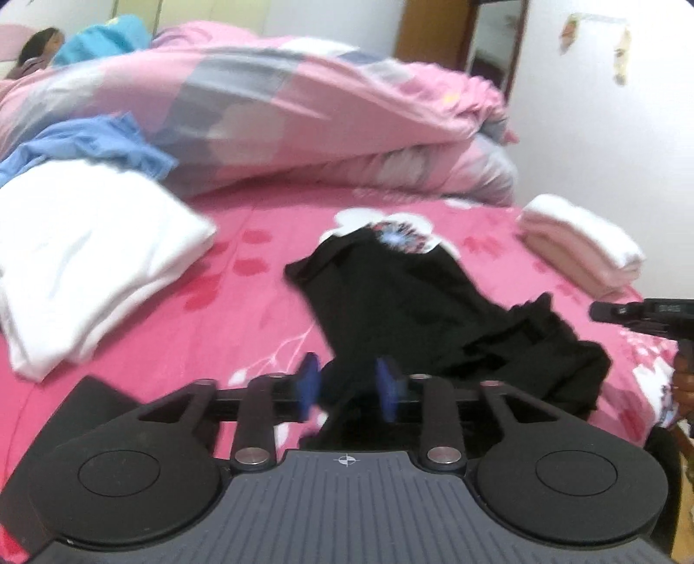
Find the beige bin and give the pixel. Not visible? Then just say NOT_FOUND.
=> NOT_FOUND
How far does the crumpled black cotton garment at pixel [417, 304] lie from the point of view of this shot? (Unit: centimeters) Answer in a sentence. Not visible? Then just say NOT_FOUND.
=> The camera is 37.6 cm from the crumpled black cotton garment at pixel [417, 304].
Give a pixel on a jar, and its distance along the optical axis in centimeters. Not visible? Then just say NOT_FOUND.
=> NOT_FOUND
